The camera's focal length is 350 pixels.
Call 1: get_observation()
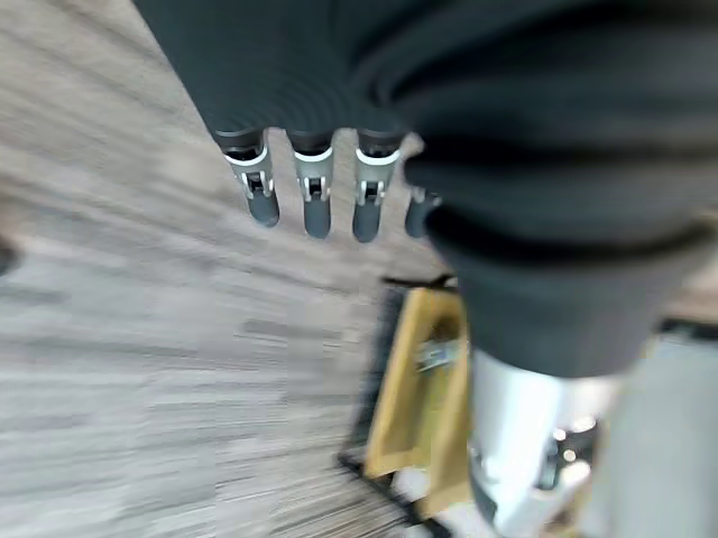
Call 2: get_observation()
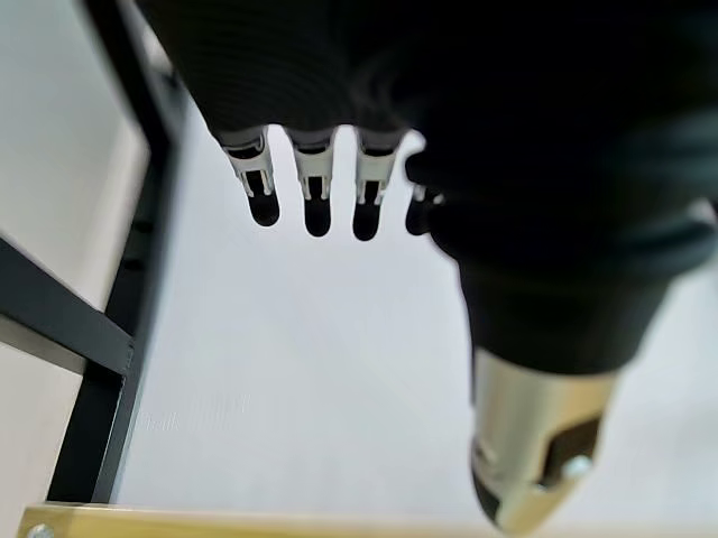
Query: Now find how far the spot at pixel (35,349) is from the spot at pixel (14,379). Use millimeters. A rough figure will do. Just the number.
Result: 74
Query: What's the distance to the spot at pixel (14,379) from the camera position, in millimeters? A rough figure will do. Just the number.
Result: 159
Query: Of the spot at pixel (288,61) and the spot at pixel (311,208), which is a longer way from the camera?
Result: spot at pixel (311,208)
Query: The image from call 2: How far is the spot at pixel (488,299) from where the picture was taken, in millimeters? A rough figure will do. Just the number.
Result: 57
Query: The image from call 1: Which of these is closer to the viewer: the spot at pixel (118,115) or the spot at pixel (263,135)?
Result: spot at pixel (263,135)
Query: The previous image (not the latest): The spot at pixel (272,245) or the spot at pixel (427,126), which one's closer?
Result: spot at pixel (427,126)
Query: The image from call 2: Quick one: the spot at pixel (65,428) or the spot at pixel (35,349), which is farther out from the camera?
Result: spot at pixel (65,428)
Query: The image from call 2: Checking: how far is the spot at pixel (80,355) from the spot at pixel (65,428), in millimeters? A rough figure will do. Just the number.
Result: 73
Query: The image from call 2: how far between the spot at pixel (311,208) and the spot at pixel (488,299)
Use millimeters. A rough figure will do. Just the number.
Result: 145
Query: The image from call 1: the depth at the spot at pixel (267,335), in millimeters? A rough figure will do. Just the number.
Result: 745
